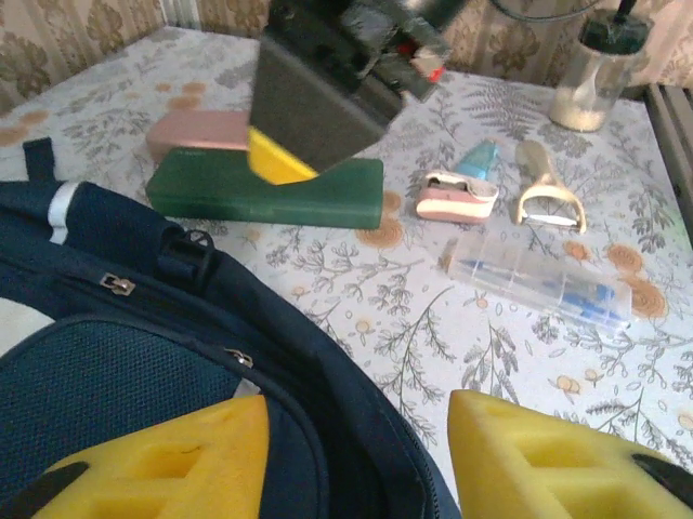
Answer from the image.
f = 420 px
Imagine someone sliding the navy fabric backpack at <82, 264> over to the buckle at <186, 256>. Right or left, in the image?
=> right
with the pink case at <181, 129> as reference, is the buckle at <186, 256> up or down in the image
=> down
Which way does the pink case at <181, 129> need to move, left or right, to be horizontally centred in the photo?
=> right
To reach the navy fabric backpack at <82, 264>, which vertical direction in the picture must the pink case at <181, 129> travel?
=> down
Does the gripper undershoot the pink case at <181, 129> with its fingertips when it advances 500 millimetres in its pointing direction?
=> no
In camera depth, does carrying the pink case at <181, 129> to the navy fabric backpack at <82, 264> take it farther from the lens or closer to the lens?
=> closer
When the buckle at <186, 256> is the comparison point, does the pink case at <181, 129> sit farther from the camera or closer to it?
=> farther
